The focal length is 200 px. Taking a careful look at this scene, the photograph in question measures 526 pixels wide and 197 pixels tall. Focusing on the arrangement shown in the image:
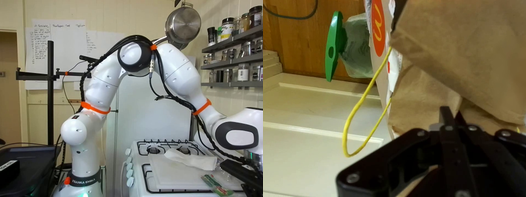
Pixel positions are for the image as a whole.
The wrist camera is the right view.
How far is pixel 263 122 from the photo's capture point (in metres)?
0.79

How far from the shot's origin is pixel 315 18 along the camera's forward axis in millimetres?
1135

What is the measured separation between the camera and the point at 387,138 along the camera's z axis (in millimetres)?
743

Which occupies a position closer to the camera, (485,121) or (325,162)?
(485,121)

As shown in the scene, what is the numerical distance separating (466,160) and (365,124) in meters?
0.76

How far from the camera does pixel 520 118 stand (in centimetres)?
15.7

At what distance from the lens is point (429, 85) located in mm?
161

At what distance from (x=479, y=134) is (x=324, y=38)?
1.20 meters

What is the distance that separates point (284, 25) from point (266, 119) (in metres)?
0.63

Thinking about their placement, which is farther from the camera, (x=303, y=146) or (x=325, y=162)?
(x=303, y=146)

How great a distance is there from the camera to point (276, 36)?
1224 millimetres

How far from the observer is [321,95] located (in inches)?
42.08

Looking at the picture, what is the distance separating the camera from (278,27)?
3.936 ft

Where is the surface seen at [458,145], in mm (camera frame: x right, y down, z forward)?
(32, 24, 99)

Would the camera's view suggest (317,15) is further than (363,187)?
Yes

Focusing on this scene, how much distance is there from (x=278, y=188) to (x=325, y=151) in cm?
16.5

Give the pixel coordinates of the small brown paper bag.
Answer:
(476, 49)

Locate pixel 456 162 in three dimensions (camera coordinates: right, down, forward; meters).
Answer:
(0.027, 0.028, 0.086)
